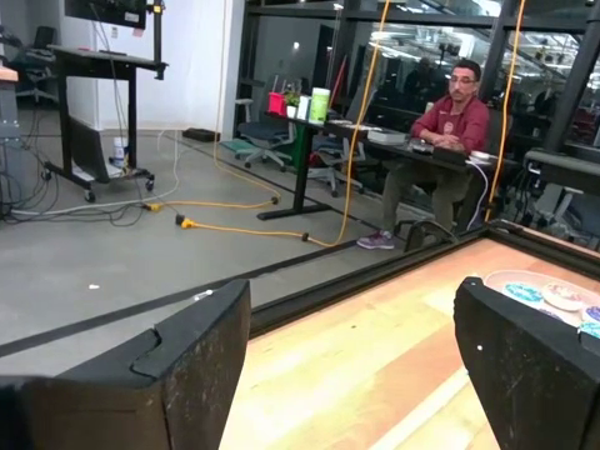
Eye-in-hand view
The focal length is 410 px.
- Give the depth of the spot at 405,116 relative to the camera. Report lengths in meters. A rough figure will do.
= 3.3
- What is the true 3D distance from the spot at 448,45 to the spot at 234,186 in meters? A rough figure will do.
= 2.1
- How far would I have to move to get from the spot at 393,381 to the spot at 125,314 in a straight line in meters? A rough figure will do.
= 1.5
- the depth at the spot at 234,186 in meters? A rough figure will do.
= 3.4
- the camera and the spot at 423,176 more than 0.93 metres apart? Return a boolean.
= true
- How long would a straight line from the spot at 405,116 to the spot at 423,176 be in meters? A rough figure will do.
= 1.3
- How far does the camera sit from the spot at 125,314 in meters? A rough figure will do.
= 1.7
